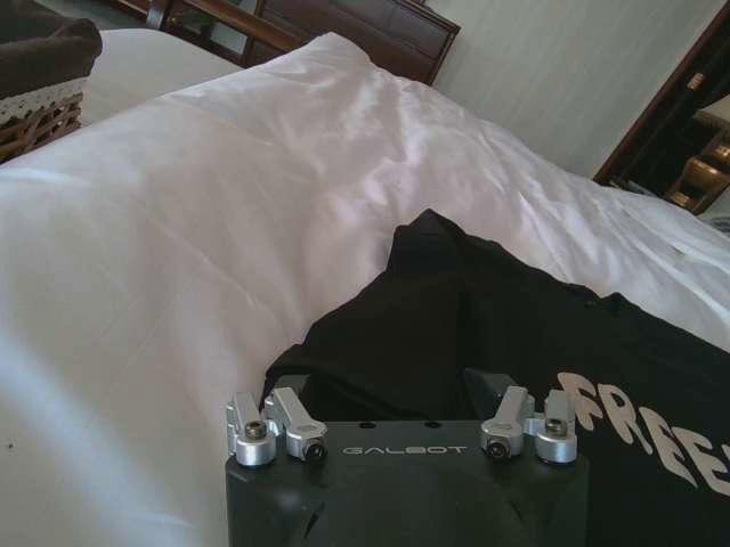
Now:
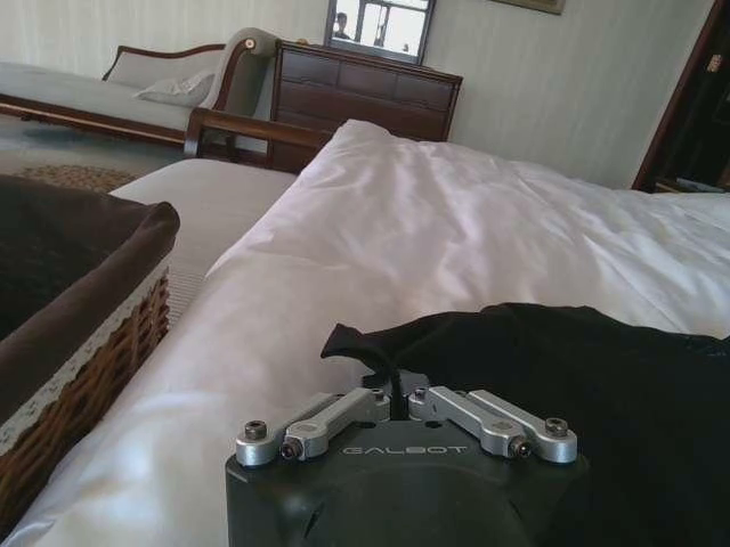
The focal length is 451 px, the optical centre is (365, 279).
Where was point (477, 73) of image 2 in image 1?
[476, 28]
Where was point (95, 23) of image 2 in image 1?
out of view
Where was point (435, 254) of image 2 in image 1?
[368, 163]
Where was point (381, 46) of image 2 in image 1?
out of view
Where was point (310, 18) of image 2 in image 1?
out of view
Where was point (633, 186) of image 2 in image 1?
[592, 179]
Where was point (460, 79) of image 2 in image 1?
[457, 28]
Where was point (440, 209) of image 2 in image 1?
[390, 131]
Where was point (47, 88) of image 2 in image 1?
out of view
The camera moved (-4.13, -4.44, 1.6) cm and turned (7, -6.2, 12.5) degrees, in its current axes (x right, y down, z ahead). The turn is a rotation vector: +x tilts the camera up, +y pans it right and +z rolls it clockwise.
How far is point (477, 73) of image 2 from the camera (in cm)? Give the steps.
Match in image 1: (476, 28)
Lens distortion: small
With the camera's turn undone = (476, 28) rotated by (-7, 6.2, -12.5) degrees = (471, 68)
Parallax in x = 471 - 477 = -6 px, too small to triangulate
Estimated depth ≈ 308.5 cm
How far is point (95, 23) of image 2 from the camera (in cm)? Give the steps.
Match in image 1: out of view, so can't triangulate
Estimated depth ≈ 298.4 cm
